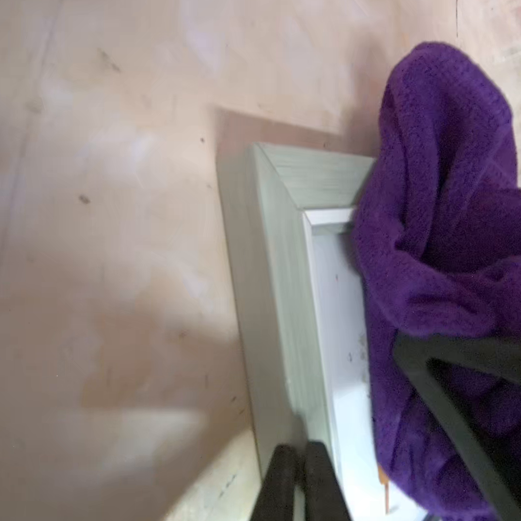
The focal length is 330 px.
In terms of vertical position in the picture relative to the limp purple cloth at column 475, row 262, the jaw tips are further down.
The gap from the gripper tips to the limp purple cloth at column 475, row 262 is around 9.1 centimetres.
